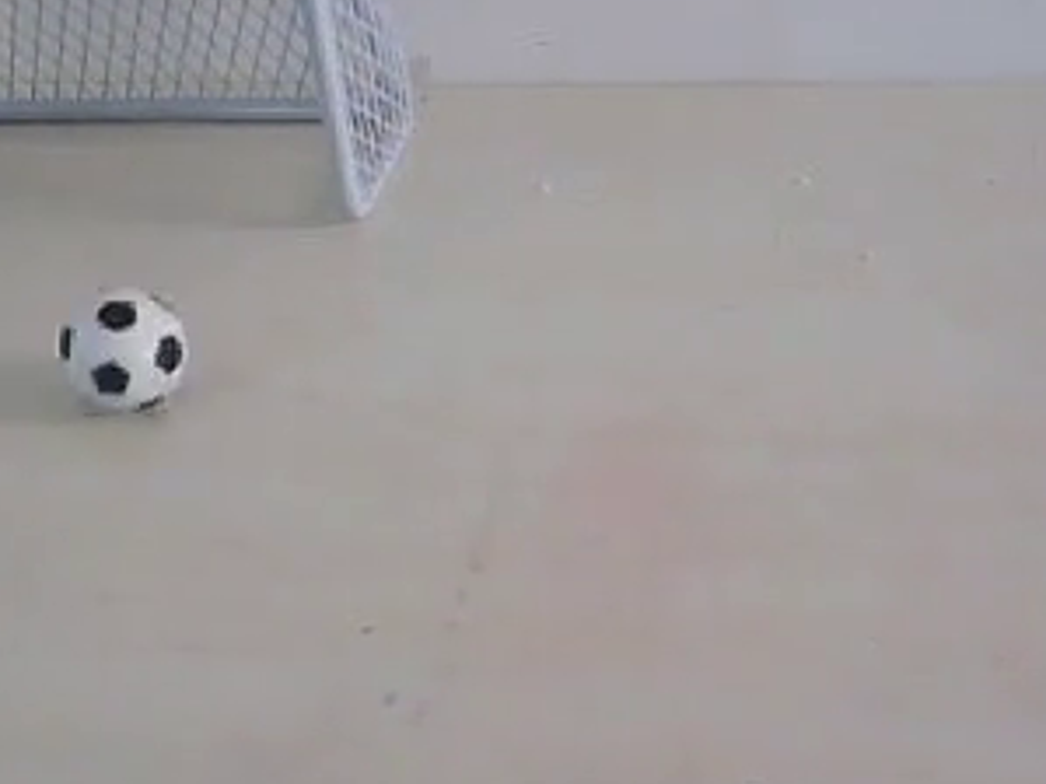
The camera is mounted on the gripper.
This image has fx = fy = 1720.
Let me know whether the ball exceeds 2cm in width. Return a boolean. true
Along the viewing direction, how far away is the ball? I'd say 49.3cm.
